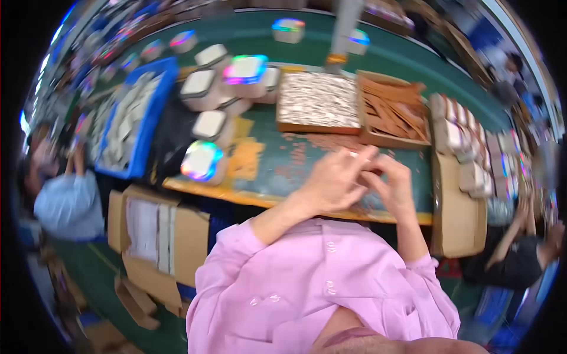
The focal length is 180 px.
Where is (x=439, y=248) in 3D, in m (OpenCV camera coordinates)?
(0.391, 0.186, 0.341)

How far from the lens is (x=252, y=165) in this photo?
0.434 m

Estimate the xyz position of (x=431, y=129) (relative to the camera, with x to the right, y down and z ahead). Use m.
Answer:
(0.401, -0.145, 0.398)

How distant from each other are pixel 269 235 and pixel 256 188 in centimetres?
15.2

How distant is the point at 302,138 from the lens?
446 mm

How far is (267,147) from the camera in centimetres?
44.3

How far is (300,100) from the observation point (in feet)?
1.319

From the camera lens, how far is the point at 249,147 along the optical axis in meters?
0.443

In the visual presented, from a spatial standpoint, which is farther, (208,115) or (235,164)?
(235,164)

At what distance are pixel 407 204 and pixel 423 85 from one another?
0.379m

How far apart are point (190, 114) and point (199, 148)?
11.4 cm

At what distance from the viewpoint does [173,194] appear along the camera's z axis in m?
0.597

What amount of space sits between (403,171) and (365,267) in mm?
166

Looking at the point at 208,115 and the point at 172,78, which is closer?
the point at 208,115

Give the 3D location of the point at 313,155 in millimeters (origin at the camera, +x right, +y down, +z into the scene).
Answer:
(49, -56, 434)

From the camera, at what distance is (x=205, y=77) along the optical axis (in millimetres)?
329

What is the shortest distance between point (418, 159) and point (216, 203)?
0.822m

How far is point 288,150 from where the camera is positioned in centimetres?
43.6

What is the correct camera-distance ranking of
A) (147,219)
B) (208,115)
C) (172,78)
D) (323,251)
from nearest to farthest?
(323,251)
(208,115)
(172,78)
(147,219)

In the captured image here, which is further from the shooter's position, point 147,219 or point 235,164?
point 147,219

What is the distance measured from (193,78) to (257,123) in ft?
0.678

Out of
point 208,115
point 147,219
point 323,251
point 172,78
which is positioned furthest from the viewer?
point 147,219

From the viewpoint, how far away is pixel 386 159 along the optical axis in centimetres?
27.8
